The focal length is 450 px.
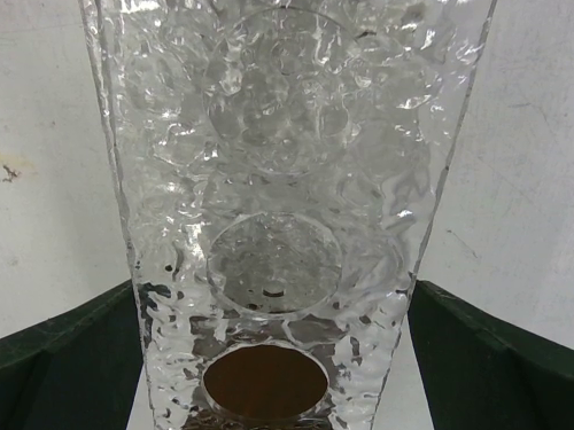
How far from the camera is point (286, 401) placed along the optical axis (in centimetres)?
14.5

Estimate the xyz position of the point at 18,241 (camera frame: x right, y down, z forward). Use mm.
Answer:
(-121, 12, 202)

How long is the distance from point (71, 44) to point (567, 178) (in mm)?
196

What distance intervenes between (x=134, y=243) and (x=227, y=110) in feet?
0.143

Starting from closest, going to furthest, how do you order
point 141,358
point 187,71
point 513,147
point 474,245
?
point 187,71, point 141,358, point 513,147, point 474,245

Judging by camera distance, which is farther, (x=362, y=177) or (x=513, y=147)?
(x=513, y=147)

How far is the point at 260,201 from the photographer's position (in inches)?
4.39

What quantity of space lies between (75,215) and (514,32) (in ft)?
0.606

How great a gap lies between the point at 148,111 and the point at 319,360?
86 millimetres

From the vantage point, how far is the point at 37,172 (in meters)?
0.185

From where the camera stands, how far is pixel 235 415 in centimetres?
14.8

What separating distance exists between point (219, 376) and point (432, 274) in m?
0.115

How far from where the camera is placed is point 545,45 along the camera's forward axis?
0.516 feet

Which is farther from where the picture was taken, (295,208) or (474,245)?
(474,245)

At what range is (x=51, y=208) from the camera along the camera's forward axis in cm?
19.3

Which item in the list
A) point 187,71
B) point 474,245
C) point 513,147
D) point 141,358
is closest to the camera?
point 187,71

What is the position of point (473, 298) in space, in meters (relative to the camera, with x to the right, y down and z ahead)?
(0.090, 0.040, 0.215)

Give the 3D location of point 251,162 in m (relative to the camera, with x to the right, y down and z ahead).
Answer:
(-0.008, -0.012, 0.106)

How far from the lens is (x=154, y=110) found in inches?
3.97

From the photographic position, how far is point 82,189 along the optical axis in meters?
0.189

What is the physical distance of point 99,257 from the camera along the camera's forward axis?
0.206 metres

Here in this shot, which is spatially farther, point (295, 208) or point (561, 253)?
point (561, 253)

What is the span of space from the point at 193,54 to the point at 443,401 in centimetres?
10.3
